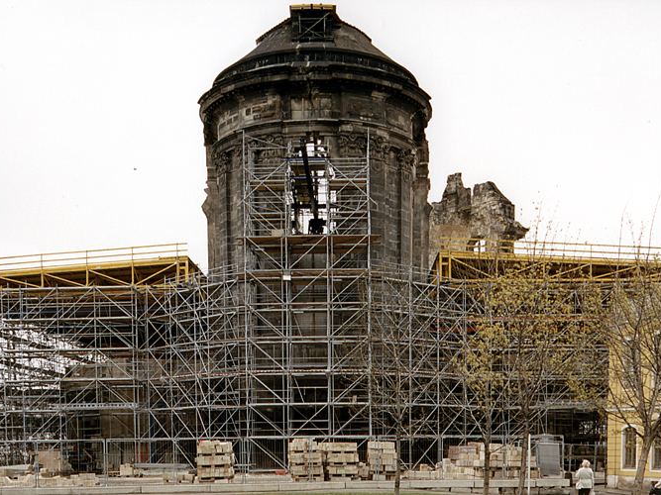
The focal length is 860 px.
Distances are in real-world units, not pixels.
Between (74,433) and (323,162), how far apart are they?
16690mm

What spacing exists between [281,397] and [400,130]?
1258 centimetres

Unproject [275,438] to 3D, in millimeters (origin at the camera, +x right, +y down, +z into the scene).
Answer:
(-1974, 6907, 31097)

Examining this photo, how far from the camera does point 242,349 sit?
112 feet

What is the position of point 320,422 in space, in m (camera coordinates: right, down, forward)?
(-0.39, 6.81, 33.47)

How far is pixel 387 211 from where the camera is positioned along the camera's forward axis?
36.2 meters

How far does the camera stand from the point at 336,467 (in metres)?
28.9

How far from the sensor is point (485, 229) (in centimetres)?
5109

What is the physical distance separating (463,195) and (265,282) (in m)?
23.3

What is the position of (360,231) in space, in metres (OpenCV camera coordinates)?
(1.22, -0.67, 35.31)

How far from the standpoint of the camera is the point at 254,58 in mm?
36577

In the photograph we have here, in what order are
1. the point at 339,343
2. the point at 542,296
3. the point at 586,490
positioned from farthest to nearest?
1. the point at 339,343
2. the point at 542,296
3. the point at 586,490

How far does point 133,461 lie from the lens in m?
35.3

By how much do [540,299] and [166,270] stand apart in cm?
1868

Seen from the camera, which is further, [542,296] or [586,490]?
[542,296]

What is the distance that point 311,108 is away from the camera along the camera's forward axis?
118 feet

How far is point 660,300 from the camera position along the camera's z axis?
21.1 m

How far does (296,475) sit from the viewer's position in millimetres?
28579

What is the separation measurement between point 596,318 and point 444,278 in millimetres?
11649

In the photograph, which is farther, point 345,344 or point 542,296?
point 345,344

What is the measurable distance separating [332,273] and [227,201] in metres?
6.06

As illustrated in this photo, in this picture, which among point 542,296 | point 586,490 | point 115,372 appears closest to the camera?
point 586,490

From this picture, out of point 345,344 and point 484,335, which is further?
point 345,344
